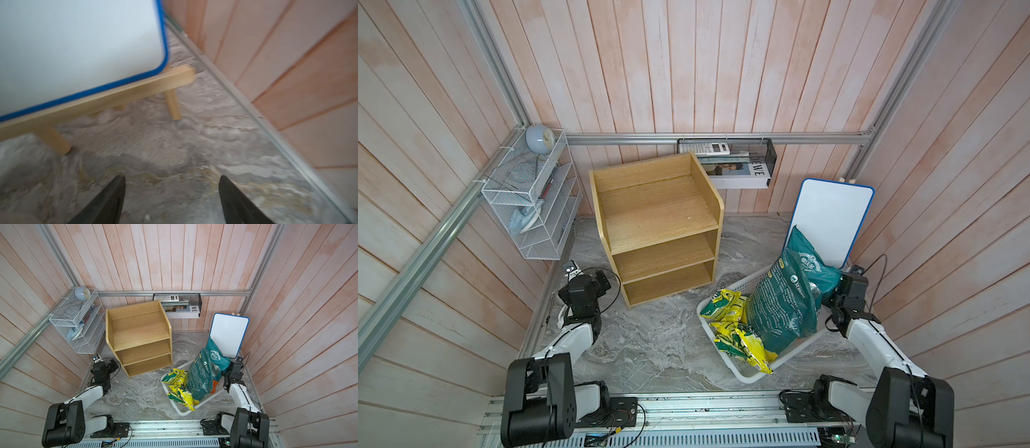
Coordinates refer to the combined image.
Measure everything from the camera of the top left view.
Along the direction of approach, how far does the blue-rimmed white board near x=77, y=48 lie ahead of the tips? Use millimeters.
56 millimeters.
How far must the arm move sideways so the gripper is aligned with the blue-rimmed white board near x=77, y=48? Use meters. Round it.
Approximately 0.08 meters to the left.
